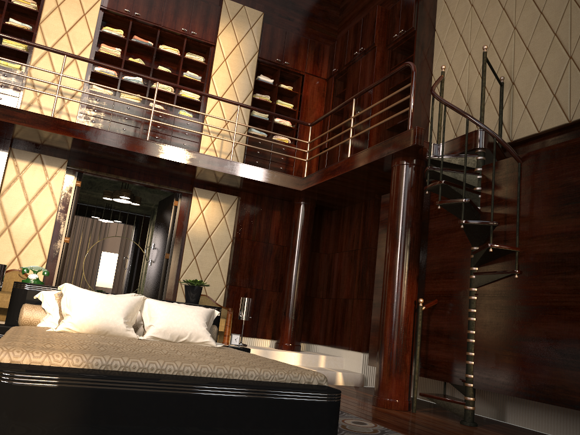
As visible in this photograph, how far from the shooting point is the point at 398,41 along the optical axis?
6486 mm

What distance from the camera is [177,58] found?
275 inches

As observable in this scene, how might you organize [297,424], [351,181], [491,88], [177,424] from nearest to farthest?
1. [177,424]
2. [297,424]
3. [491,88]
4. [351,181]

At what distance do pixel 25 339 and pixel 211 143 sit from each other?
469 centimetres

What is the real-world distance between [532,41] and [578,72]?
0.68 metres

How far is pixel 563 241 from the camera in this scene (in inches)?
139

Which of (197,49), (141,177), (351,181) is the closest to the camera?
(351,181)

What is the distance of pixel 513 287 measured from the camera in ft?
12.6

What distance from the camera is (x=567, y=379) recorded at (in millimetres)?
3322

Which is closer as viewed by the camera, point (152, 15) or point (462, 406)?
point (462, 406)

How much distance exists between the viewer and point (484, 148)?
4373 millimetres

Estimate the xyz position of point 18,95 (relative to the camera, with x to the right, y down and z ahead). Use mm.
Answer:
(-3092, -1386, 5937)

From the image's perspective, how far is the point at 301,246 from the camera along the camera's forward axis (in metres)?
6.61

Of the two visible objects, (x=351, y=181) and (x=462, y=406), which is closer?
(x=462, y=406)

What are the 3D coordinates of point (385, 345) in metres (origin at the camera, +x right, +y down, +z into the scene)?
(0.81, 1.09, 4.48)

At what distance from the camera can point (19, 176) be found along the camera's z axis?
19.0 ft

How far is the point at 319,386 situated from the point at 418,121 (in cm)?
429

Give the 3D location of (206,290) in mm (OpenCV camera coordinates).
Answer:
(-1038, 913, 6496)

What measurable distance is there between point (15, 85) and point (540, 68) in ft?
16.5

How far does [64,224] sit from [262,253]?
2395 mm

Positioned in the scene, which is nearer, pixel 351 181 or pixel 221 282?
pixel 351 181

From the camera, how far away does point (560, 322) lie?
3.45 meters

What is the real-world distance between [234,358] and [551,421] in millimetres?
2770
